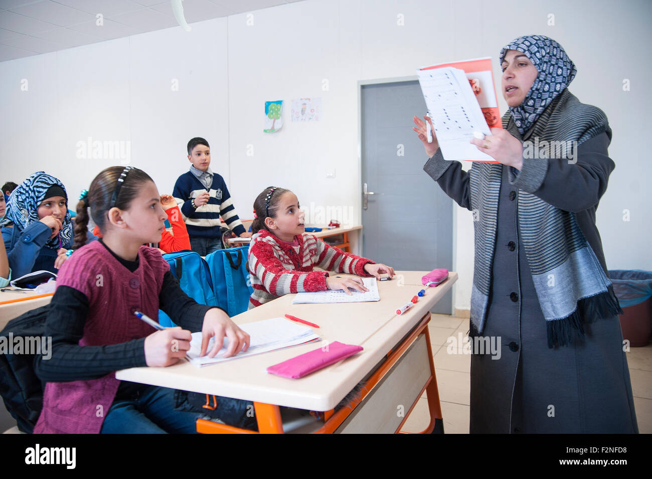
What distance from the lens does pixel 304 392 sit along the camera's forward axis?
82cm

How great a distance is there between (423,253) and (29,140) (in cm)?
587

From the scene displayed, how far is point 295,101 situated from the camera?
182 inches

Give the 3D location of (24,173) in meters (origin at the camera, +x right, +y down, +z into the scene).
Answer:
(-4.39, -0.96, 6.62)

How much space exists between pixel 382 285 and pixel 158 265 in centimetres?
84

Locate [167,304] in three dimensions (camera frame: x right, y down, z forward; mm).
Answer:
(-462, 190, 1324)

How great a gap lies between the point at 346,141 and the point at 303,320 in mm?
3344

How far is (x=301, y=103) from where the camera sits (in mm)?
4586

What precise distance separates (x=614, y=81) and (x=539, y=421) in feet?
10.4

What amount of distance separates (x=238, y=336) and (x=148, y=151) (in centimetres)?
503

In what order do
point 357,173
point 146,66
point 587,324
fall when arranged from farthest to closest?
point 146,66, point 357,173, point 587,324

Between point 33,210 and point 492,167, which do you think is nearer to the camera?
point 492,167

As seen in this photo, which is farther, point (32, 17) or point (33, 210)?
point (32, 17)

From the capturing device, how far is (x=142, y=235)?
123cm

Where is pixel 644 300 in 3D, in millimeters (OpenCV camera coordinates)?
(2239, 431, 3201)

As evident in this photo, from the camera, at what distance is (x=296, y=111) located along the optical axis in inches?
182

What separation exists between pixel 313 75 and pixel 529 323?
12.3ft

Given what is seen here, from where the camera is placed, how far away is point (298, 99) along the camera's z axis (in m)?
4.60

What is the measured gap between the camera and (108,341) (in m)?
1.15

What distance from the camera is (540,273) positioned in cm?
126

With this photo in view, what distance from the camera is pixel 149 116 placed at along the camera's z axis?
5.46 m

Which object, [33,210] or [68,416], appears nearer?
[68,416]

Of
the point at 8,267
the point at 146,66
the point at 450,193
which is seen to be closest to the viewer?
the point at 450,193
